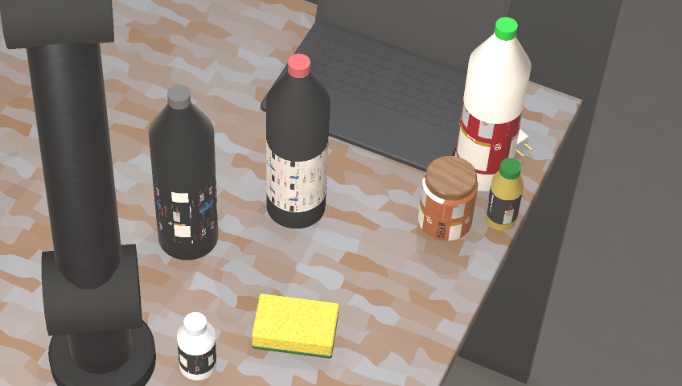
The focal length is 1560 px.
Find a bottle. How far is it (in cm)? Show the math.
Position in the image: (184, 177)
Edges: (152, 174), (215, 169)
Size in pixels = √((215 - 152)² + (174 - 169)²) = 63 px
Physical size ≈ 8.5 cm
Distance = focal length × physical size / size in pixels = 1560 × 8.5 / 63 = 210.5 cm
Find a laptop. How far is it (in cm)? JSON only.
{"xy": [397, 71], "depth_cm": 249.0}
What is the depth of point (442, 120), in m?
2.430
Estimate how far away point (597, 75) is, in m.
2.523
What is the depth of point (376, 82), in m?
2.473
